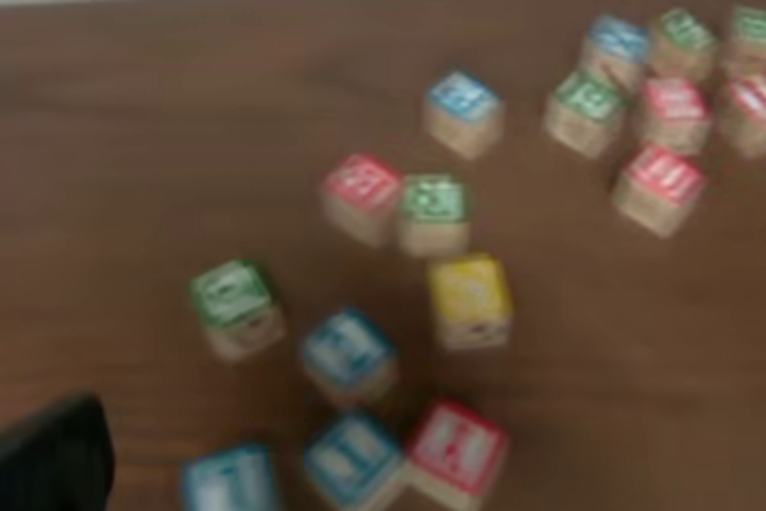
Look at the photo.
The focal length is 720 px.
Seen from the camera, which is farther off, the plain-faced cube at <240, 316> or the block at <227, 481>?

The more distant is the plain-faced cube.

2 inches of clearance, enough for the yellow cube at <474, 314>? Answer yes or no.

yes

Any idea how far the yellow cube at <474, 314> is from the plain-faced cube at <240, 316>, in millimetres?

approx 106 millimetres

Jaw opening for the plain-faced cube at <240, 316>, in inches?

Approximately 1.3 inches.

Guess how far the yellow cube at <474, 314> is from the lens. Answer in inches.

Looks like 13.1 inches.

